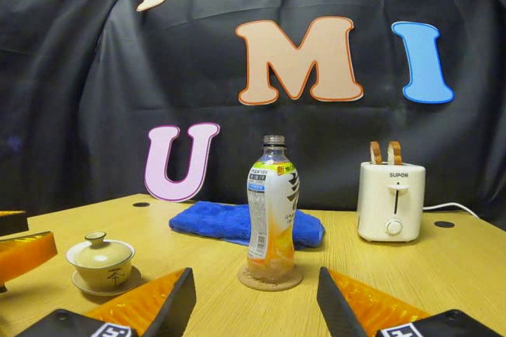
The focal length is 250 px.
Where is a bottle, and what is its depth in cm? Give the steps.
Pixel: (273, 177)
Opposite edges: (248, 208), (295, 209)
Apparent span = √((295 - 248)² + (209 - 208)²) = 47 px
Real span ≈ 5.0 cm
Distance from the camera = focal length × real span / apparent span = 250 × 5.0 / 47 = 26.6 cm
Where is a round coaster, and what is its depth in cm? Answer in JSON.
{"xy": [294, 280], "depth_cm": 27.6}
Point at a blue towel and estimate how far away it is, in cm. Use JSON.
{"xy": [211, 220], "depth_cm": 46.2}
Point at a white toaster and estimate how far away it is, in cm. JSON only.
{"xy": [390, 183], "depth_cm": 36.3}
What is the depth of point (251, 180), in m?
0.261
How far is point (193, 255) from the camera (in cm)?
35.8
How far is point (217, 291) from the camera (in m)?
0.256
